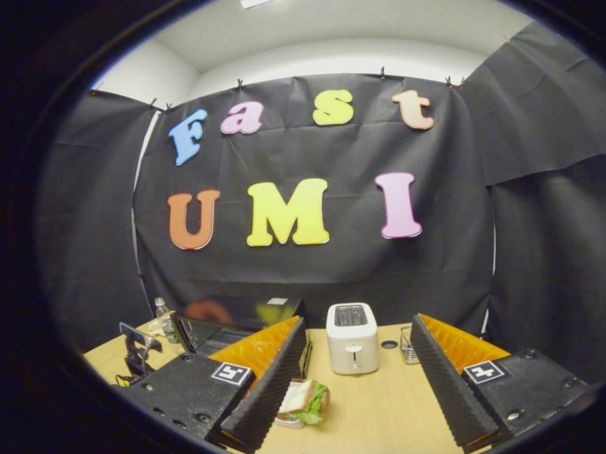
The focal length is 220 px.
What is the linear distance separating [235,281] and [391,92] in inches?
49.47

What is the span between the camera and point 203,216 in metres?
0.912

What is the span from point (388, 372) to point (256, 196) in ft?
2.819

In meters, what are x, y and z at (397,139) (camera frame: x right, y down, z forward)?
(0.388, -0.438, 0.803)

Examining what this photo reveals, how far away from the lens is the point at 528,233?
1.412 ft

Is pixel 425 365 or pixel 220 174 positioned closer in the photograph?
pixel 425 365

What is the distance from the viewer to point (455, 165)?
0.729 meters

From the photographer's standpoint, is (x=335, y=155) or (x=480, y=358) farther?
(x=335, y=155)

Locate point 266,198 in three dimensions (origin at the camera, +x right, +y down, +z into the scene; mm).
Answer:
(-155, -136, 897)

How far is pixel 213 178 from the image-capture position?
936 mm

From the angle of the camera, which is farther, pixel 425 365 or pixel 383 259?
pixel 383 259

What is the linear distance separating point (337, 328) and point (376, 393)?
21.4cm

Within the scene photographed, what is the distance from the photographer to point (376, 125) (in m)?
0.824

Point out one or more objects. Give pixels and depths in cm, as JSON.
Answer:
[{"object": "oven", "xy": [220, 321], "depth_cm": 46.9}]

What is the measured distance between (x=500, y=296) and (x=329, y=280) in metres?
0.737

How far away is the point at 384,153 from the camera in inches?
31.93

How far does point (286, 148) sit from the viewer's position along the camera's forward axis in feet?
2.952

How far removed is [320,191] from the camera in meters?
0.866
